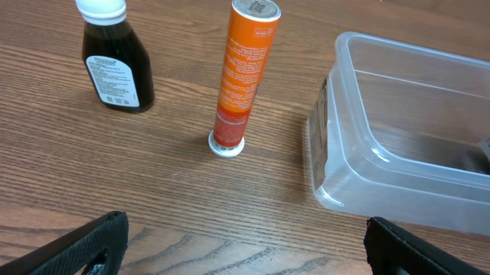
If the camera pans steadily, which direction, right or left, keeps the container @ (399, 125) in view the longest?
right
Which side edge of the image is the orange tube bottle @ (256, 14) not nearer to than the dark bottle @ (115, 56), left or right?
left
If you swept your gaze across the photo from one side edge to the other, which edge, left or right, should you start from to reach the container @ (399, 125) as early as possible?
right
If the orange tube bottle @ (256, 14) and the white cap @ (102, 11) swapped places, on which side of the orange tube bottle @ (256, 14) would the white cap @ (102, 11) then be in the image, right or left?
right
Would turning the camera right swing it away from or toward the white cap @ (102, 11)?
away from
